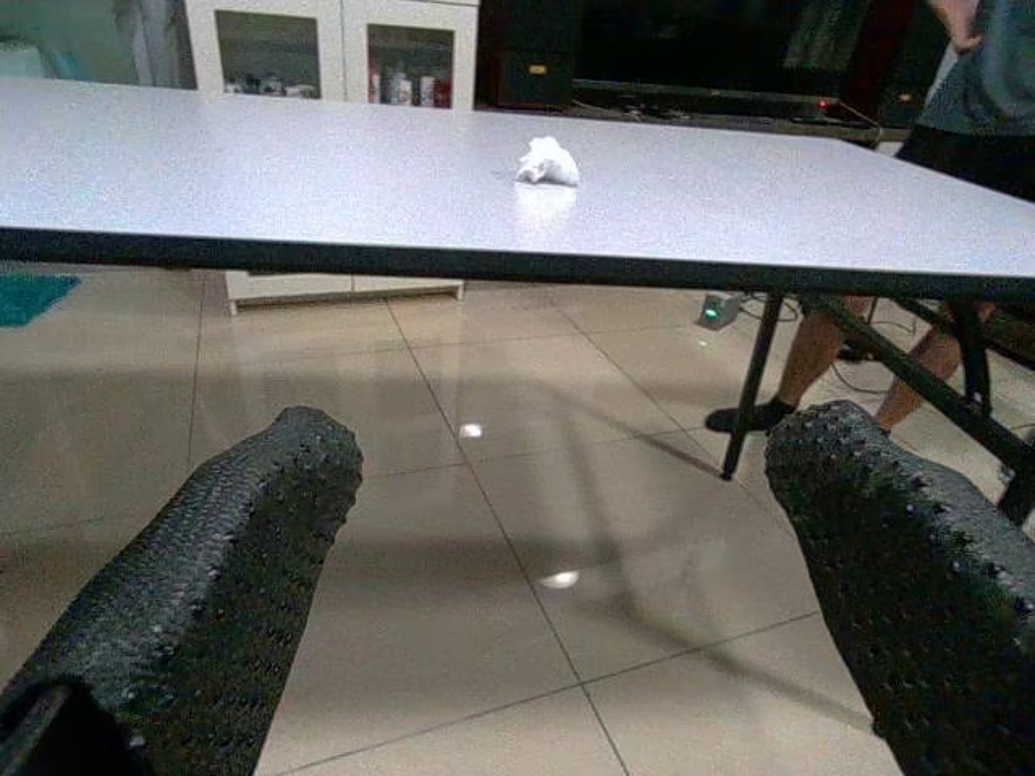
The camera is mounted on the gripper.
For the white tissue at <547, 162>, is its width over 3 cm? Answer yes or no.
yes

how far away is the white tissue at <547, 162> from the camera in this shot
around 58.1 cm

